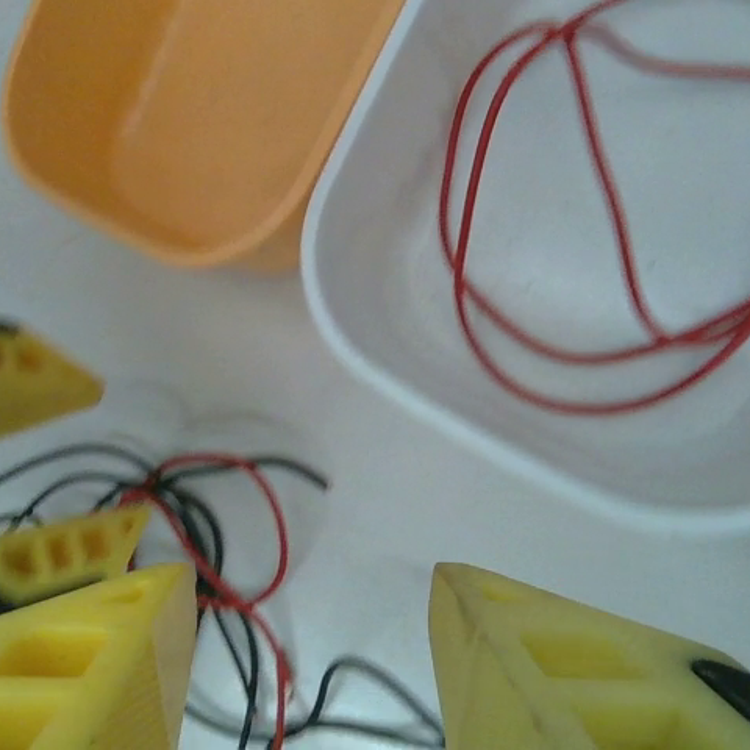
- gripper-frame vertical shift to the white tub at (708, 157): up 45 mm
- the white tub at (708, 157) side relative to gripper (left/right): right
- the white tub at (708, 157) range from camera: 208 mm
